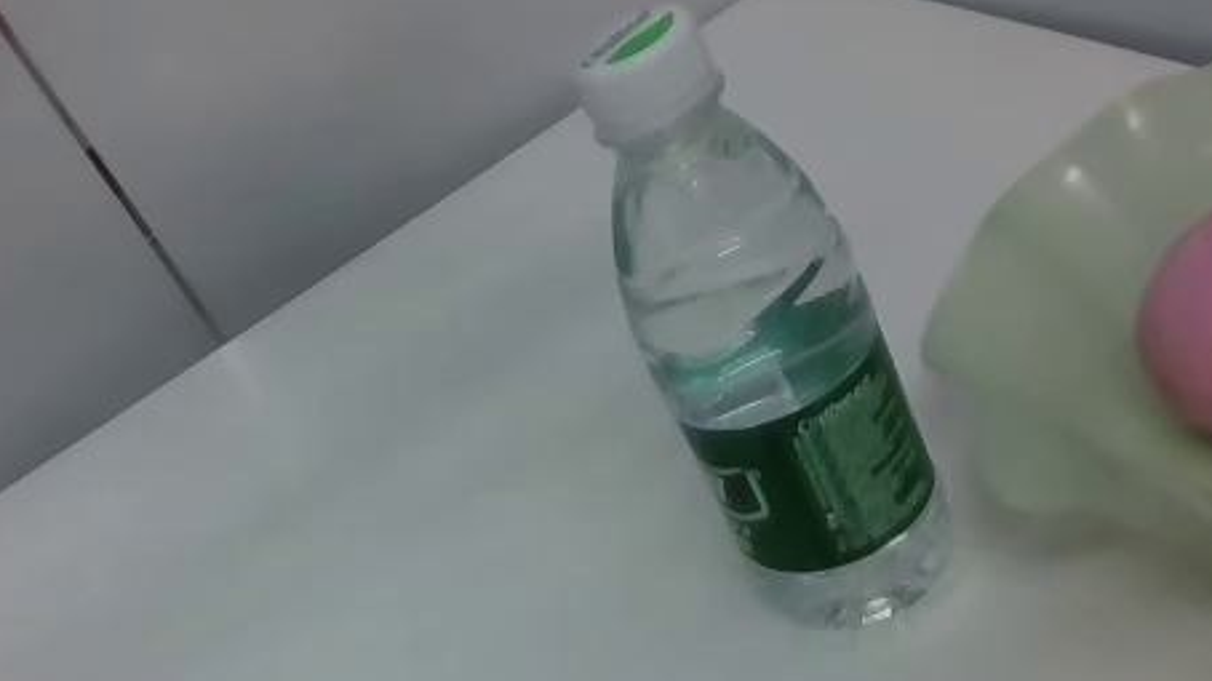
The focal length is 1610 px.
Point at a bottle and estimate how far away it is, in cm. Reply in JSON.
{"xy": [743, 289], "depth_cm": 39.9}
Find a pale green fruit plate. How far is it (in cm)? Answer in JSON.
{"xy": [1074, 436], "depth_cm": 44.5}
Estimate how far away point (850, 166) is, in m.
0.660
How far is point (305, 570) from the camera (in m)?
0.618
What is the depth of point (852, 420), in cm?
41.8
